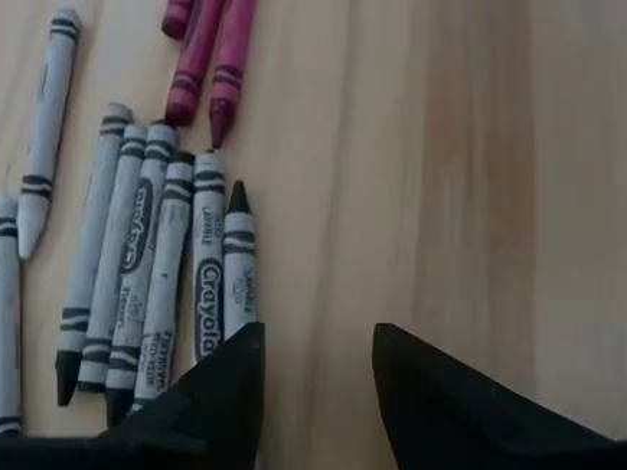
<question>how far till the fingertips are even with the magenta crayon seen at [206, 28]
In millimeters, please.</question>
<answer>Roughly 67 mm</answer>
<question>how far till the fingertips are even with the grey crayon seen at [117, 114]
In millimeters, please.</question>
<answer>Roughly 54 mm</answer>
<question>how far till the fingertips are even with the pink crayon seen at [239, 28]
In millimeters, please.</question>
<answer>Roughly 66 mm</answer>
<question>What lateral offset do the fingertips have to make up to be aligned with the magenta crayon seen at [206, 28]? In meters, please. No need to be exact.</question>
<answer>Left: 0.04 m</answer>
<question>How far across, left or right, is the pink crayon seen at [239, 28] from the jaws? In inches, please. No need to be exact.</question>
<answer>Left: 1 in</answer>
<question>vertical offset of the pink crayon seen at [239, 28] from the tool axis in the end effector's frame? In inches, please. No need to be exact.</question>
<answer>Up: 3 in</answer>
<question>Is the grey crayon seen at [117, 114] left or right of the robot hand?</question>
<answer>Left</answer>
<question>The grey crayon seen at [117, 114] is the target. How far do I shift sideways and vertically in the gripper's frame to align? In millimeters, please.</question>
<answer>Left: 62 mm / up: 50 mm</answer>
